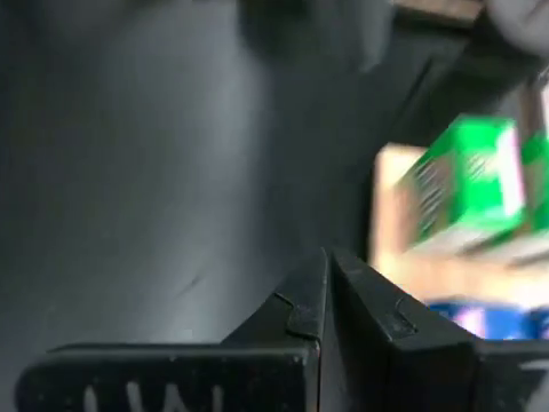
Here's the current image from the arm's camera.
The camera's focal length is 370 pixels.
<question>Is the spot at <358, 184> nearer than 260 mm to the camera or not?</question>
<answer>No.</answer>
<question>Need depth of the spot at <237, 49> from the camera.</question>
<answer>Roughly 466 mm.</answer>
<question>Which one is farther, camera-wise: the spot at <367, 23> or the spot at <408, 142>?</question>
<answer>The spot at <408, 142>.</answer>
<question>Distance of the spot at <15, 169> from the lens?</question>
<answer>Roughly 397 mm.</answer>
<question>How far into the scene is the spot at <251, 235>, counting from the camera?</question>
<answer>Roughly 387 mm.</answer>
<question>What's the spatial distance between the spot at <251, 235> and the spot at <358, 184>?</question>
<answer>Roughly 132 mm.</answer>
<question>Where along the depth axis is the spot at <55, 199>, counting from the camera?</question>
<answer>Roughly 388 mm.</answer>
